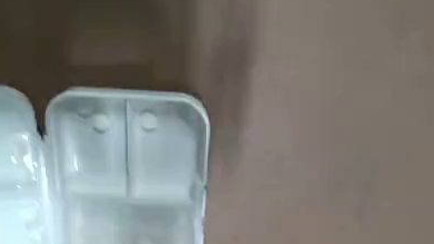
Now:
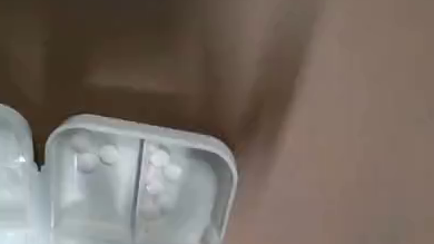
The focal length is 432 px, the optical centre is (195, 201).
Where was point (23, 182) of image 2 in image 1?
[31, 155]
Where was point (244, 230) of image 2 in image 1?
[228, 184]
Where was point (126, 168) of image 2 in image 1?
[115, 132]
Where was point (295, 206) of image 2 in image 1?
[270, 157]
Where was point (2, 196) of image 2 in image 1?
[14, 170]
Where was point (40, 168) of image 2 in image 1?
[43, 143]
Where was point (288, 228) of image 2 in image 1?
[268, 179]
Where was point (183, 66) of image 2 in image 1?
[152, 40]
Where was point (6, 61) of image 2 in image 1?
[6, 55]
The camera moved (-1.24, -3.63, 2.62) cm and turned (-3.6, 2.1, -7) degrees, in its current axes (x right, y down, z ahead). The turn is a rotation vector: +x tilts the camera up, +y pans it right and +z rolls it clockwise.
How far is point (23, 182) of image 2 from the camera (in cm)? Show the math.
Match in image 1: (31, 155)
Lens distortion: small
Corrected for the turn = (31, 155) rotated by (3.6, -2.1, 7) degrees = (20, 105)
Parallax in y = 105 - 182 = -77 px
Pixels from centre = 105 - 201 = -96 px
Depth = (focal length * move down - pixels from centre * move ahead) / parallax = (432 * (-3.63) - (-96) * 2.62) / (-77) = (-1568.16 - (-251.52)) / (-77) = -1316.64 / (-77) = 17.1 cm
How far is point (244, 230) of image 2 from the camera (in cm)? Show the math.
Match in image 1: (228, 184)
Lens distortion: small
Corrected for the turn = (228, 184) rotated by (3.6, -2.1, 7) degrees = (216, 160)
Parallax in y = 160 - 230 = -70 px
Pixels from centre = 160 - 201 = -41 px
Depth = (focal length * move down - pixels from centre * move ahead) / parallax = (432 * (-3.63) - (-41) * 2.62) / (-70) = (-1568.16 - (-107.42)) / (-70) = -1460.74 / (-70) = 20.9 cm
